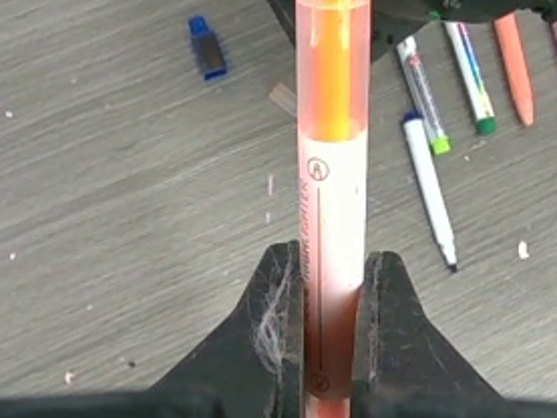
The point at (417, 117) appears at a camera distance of 42 centimetres.
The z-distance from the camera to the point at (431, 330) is 10 centimetres.
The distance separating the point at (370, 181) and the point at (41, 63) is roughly 18 centimetres.
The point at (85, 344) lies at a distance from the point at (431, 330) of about 31 centimetres.
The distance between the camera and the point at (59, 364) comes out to 39 centimetres.
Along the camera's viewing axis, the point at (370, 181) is 41 centimetres out.
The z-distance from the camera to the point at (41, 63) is 42 centimetres.
